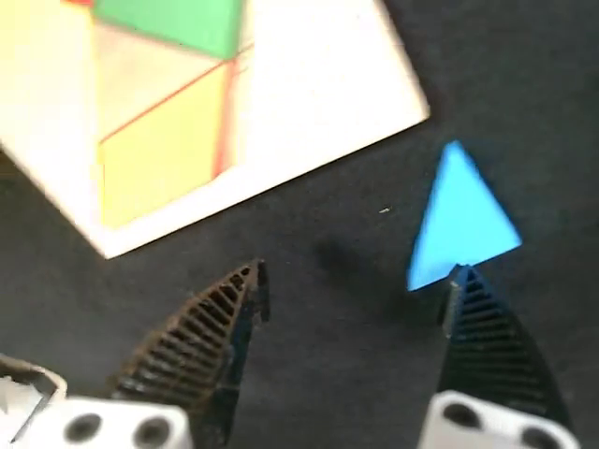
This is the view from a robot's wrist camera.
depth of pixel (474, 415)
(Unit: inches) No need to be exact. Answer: 3 inches.
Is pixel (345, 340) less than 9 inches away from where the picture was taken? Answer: Yes.
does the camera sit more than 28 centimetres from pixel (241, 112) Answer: No.
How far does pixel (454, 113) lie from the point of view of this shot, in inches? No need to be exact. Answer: 5 inches.
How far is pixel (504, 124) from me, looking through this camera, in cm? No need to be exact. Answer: 11 centimetres.
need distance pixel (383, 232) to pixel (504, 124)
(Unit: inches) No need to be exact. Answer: 2 inches.
